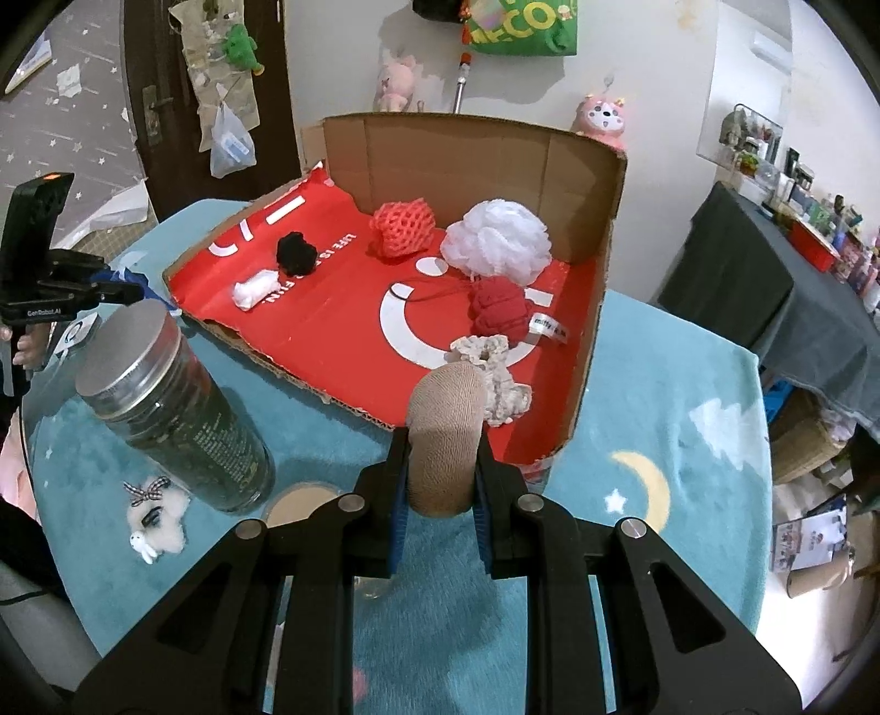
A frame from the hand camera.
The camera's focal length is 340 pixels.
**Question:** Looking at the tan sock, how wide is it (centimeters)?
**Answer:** 2.2

